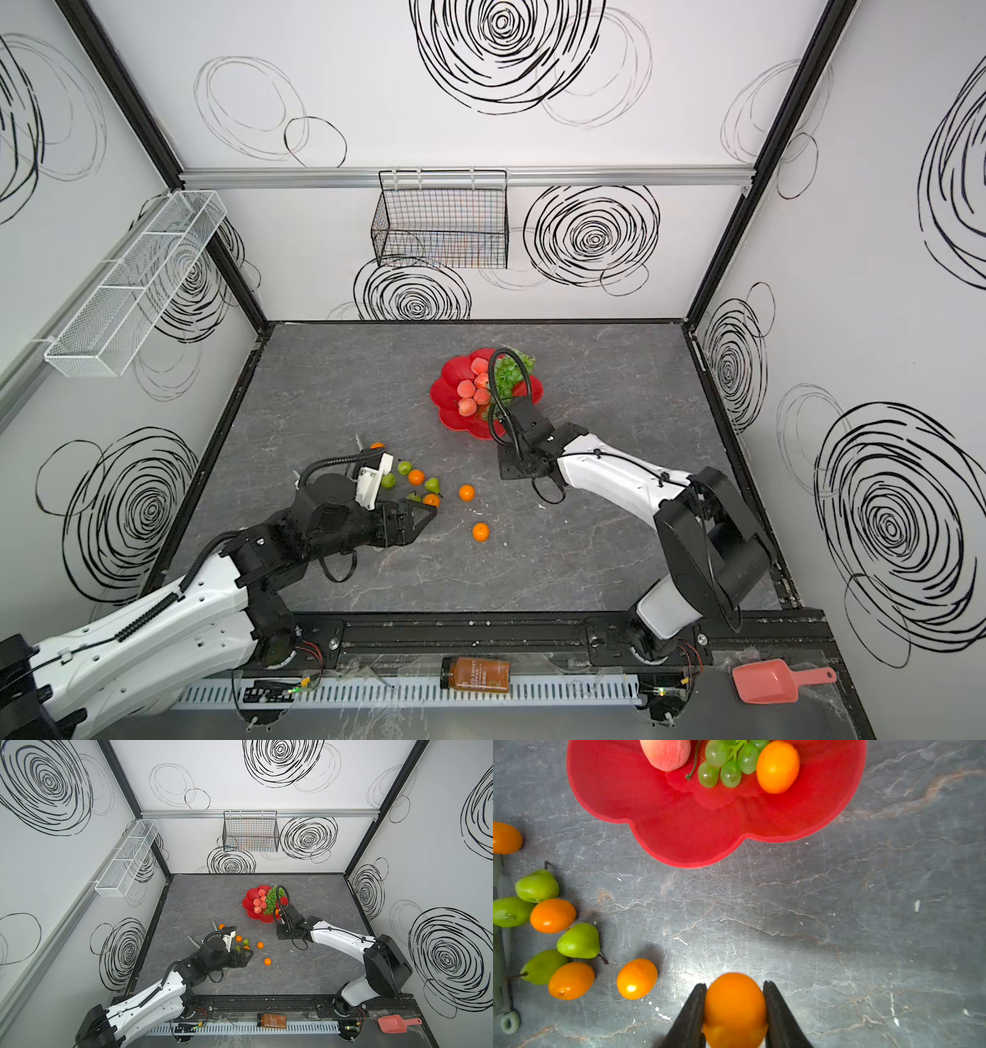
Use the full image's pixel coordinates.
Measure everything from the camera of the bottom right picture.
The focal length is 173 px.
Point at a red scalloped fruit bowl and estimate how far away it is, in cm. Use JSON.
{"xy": [693, 832], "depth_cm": 14.1}
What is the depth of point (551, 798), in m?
0.20
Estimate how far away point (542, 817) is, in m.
0.20
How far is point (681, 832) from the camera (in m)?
0.14
